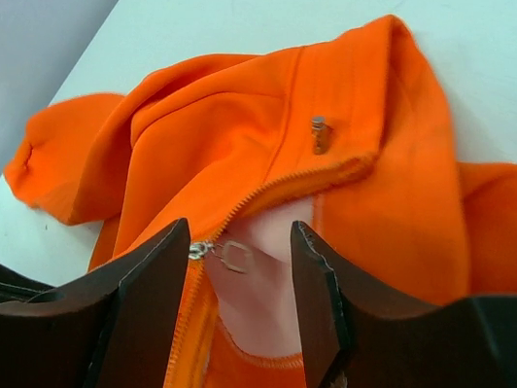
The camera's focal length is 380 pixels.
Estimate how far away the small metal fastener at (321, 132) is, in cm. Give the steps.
Physical span ≈ 2.3 cm
Edges: (320, 115), (323, 152)
Apparent span = sqrt((323 - 320)^2 + (152 - 115)^2) = 37 px
Depth = focal length * physical span / apparent span = 380 * 2.3 / 37 = 23.6 cm
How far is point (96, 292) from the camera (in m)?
0.075
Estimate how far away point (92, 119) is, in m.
0.501
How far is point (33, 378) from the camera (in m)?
0.051
